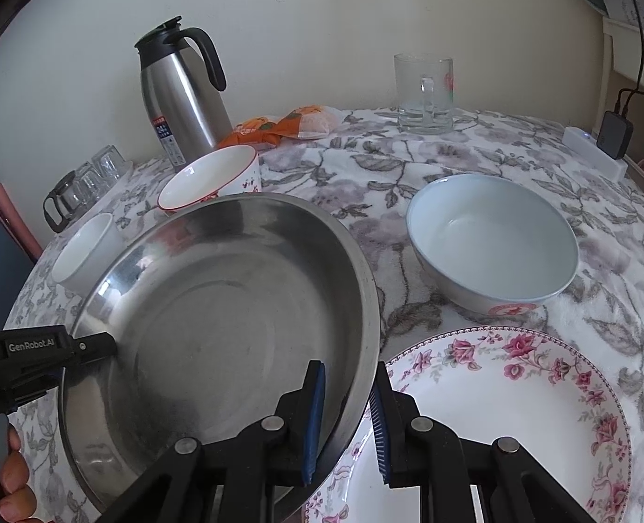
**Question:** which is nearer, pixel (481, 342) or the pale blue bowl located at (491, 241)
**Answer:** pixel (481, 342)

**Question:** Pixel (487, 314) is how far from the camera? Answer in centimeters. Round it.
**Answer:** 14

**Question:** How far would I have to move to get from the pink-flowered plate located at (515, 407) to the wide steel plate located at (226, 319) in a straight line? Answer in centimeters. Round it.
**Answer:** 19

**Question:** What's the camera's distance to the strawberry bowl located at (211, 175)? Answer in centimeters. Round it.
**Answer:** 32

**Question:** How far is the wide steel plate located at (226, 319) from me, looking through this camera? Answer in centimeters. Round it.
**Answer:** 18

